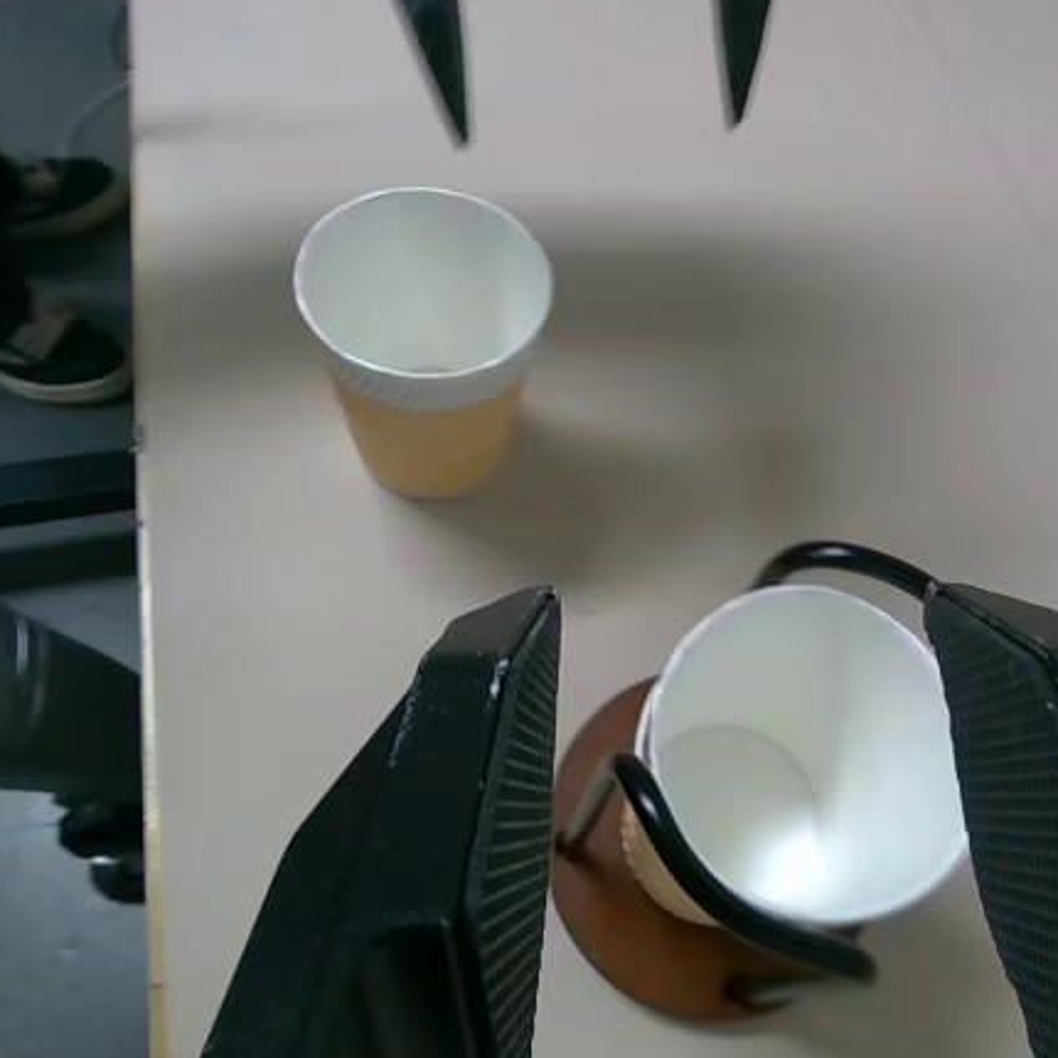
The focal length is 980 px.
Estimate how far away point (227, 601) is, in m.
0.32
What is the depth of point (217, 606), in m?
0.32
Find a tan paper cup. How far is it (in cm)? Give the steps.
Location: (421, 284)
Edges: (385, 190), (497, 463)
Size in the image = √((497 − 385)² + (463 − 190)²) = 295 px
Real size ≈ 9.6 cm
Depth = focal length × real size ÷ size in the image = 980 × 9.6 ÷ 295 = 31.9 cm
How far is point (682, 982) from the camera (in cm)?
27.7
